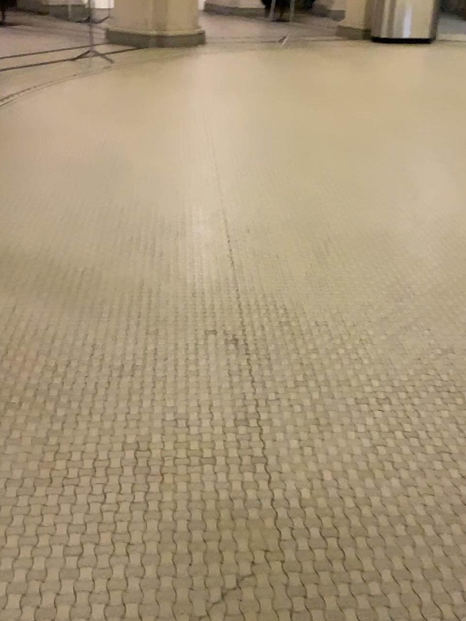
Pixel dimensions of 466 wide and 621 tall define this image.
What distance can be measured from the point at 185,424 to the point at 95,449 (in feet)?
1.00

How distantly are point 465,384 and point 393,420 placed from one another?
15.5 inches

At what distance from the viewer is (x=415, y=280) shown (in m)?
3.63

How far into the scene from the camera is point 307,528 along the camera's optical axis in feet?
6.89

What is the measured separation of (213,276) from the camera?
356cm

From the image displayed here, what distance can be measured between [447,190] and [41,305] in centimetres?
287

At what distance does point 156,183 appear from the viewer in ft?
15.6

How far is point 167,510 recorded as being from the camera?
7.05 ft

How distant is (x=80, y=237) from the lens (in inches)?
155

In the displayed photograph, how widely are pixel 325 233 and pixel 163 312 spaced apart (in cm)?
130

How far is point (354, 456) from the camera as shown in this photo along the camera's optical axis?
2.39 metres

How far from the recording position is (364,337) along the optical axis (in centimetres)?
309

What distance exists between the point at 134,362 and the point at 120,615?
1.14 meters

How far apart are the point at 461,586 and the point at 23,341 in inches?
70.2

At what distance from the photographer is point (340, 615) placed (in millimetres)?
1845

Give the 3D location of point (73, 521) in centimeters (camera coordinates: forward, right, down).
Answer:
(209, -42, 56)

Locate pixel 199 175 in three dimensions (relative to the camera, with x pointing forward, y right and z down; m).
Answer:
(4.92, -0.22, -0.87)

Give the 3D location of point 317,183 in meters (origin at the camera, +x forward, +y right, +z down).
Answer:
(4.92, 0.55, -0.83)
